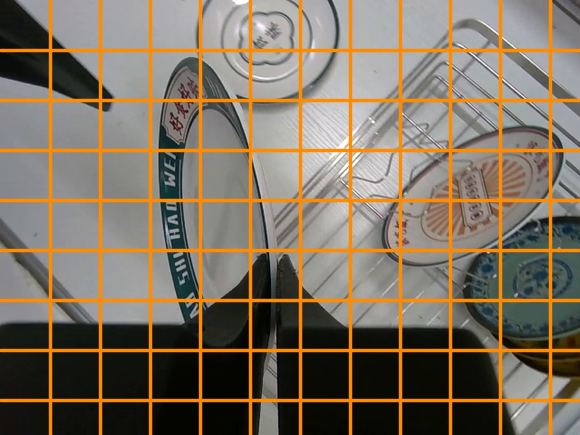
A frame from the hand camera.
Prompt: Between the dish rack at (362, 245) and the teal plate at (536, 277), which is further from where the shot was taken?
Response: Farther: the dish rack

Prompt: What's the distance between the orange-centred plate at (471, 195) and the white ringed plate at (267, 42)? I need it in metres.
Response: About 0.312 meters.

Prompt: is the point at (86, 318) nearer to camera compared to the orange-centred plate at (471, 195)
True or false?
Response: False.

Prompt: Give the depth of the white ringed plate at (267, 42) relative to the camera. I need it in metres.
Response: Estimated at 0.455 meters.

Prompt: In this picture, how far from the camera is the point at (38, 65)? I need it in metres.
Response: Somewhere near 0.156 meters.

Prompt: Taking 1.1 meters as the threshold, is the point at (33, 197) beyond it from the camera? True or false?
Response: False.

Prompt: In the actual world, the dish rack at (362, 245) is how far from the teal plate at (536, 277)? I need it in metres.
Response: Around 0.184 meters.

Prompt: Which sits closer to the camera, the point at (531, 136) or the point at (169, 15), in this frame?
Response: Closer: the point at (531, 136)

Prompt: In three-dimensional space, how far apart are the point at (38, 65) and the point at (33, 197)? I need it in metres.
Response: Roughly 0.394 meters in a straight line.

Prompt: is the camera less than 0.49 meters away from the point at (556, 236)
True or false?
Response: True.

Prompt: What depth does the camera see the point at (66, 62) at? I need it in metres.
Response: I'd say 0.153 meters.

